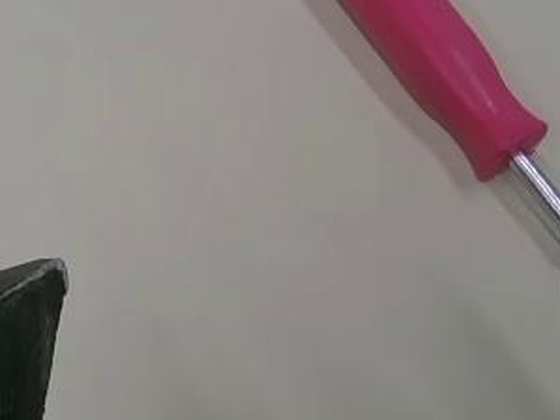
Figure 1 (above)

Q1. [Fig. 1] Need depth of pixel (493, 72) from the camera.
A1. Around 0.201 metres

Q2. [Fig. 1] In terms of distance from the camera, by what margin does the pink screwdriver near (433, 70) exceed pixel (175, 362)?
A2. Around 0.026 metres

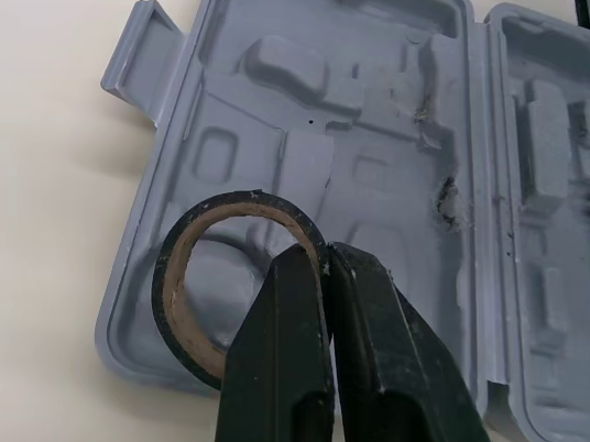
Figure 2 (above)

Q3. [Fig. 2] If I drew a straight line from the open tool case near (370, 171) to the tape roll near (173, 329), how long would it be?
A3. Around 0.112 metres

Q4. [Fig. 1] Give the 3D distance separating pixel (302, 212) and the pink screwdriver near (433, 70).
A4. Around 0.053 metres

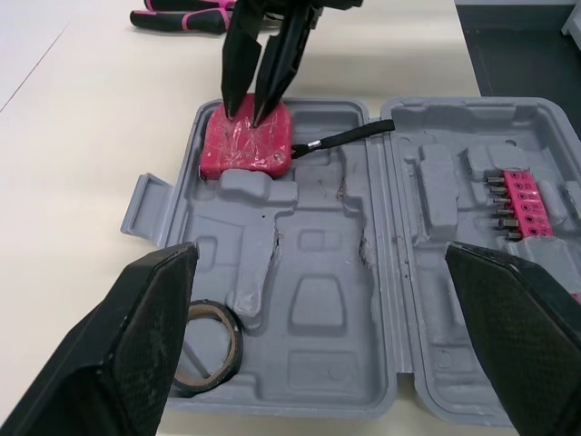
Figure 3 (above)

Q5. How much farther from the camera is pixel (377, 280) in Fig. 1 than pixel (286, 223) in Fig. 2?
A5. 0.099 metres

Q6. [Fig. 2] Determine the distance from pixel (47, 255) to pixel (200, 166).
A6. Around 0.058 metres

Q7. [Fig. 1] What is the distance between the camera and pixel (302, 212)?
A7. Around 0.199 metres

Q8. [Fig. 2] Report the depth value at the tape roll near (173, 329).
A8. Around 0.084 metres

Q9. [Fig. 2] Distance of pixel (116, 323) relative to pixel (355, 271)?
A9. Around 0.074 metres

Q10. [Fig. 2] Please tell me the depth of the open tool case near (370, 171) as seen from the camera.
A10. Around 0.174 metres

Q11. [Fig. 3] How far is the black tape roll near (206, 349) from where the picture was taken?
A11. Around 0.168 metres

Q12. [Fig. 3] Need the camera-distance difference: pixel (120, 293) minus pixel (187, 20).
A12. Around -0.271 metres

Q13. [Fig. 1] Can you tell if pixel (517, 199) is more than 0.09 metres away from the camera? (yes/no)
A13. Yes

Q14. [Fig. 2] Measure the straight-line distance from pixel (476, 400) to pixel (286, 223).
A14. Around 0.089 metres

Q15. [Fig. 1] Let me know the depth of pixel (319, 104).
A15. Around 0.215 metres

